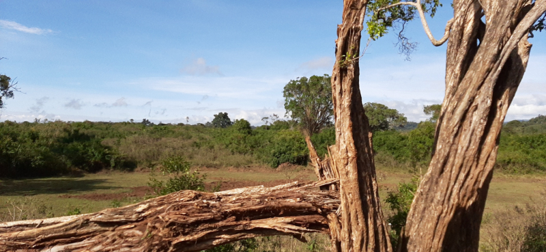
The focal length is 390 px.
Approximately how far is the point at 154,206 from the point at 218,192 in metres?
0.63

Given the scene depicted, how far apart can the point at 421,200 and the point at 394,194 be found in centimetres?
247

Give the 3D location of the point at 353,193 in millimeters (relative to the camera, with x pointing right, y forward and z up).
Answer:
(715, 3506, -602)

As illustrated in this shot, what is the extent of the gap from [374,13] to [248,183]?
10802 millimetres

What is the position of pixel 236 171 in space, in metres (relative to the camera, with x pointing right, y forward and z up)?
(-1.85, 19.95, -2.28)

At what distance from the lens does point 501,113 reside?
3.82 m

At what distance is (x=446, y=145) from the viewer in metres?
3.79

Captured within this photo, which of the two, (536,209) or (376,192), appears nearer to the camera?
(376,192)

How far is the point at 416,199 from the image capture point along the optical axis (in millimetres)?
3914

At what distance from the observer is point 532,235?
624cm

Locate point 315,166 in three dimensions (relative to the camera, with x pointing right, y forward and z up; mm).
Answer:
(485, 4477, -466)

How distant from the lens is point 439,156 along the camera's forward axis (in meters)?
3.81

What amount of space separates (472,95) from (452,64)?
70 cm

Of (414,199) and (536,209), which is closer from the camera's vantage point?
(414,199)

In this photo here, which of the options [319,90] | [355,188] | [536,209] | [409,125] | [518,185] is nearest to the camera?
[355,188]

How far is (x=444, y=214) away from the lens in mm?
3664

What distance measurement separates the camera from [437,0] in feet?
19.3

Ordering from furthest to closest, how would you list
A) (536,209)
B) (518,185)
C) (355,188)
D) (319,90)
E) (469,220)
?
(319,90) → (518,185) → (536,209) → (469,220) → (355,188)

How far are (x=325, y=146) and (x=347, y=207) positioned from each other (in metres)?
18.4

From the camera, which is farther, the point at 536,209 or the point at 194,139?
the point at 194,139

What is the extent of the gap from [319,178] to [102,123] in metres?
37.0

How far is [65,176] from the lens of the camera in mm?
17609

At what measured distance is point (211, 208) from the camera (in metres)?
3.81
